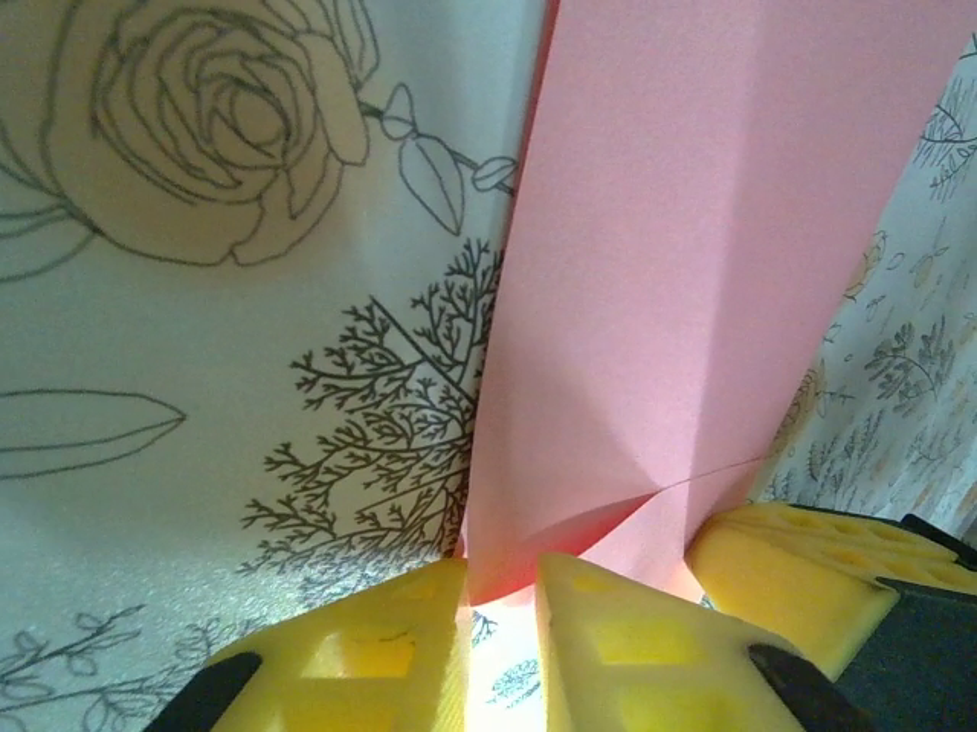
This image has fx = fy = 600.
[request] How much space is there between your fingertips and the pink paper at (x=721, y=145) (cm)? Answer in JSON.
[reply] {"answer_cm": 7.4}
